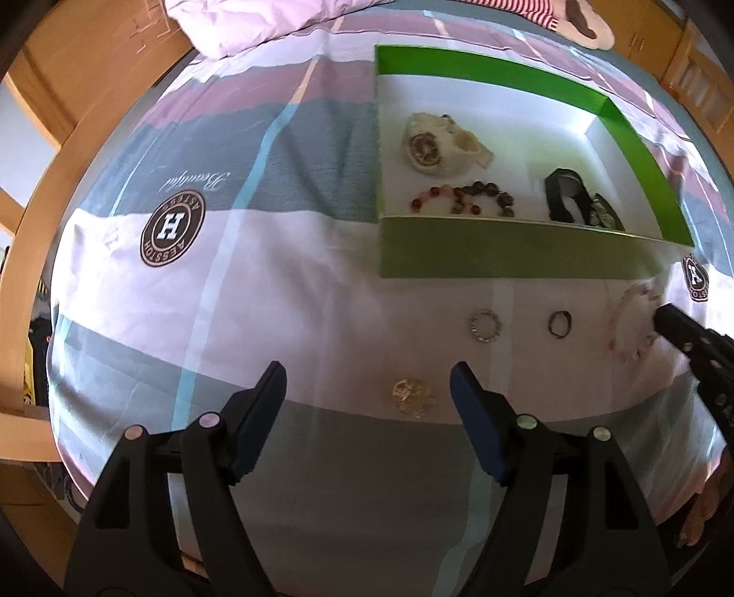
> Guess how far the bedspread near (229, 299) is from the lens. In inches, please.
7 inches
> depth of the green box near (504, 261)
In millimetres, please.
158 millimetres
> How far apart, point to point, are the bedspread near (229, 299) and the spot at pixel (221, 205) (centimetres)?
9 centimetres
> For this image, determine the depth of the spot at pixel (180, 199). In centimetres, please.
22 centimetres
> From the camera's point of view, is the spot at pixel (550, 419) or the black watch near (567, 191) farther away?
the black watch near (567, 191)
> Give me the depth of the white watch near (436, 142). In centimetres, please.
18 centimetres
